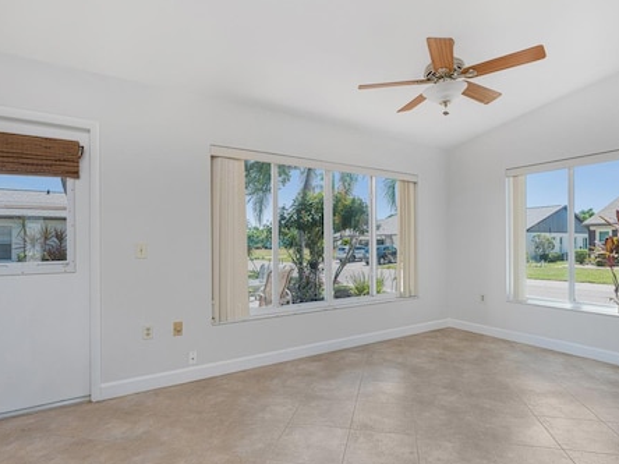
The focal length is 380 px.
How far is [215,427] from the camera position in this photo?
257cm

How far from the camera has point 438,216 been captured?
5.30m

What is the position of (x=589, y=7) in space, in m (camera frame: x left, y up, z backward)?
(-2.02, 1.62, -2.64)

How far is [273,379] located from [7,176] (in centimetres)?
260

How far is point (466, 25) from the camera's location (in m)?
2.70

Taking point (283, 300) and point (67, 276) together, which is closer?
point (67, 276)

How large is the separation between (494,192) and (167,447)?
4.48m

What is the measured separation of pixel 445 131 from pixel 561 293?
7.82 feet

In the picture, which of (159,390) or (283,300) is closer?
(159,390)

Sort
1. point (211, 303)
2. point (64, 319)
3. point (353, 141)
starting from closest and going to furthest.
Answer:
point (64, 319) → point (211, 303) → point (353, 141)

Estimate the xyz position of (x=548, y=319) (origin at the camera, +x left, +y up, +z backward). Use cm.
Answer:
(-277, -102, -424)

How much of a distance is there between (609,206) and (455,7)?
113 inches

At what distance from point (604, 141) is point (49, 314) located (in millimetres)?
5309

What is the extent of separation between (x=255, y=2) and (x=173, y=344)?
2.74 m

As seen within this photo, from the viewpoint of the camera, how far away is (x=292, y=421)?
8.58ft

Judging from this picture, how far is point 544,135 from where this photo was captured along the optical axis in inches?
169

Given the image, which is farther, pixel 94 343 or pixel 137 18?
pixel 94 343

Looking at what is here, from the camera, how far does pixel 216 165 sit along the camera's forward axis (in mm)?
3640

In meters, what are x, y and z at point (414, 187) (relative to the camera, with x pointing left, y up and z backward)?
(-1.44, 0.61, -5.09)

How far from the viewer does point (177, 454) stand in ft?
7.36

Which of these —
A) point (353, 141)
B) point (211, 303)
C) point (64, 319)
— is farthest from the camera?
point (353, 141)

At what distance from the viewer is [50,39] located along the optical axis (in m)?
2.65

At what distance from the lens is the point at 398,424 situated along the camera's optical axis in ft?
8.36
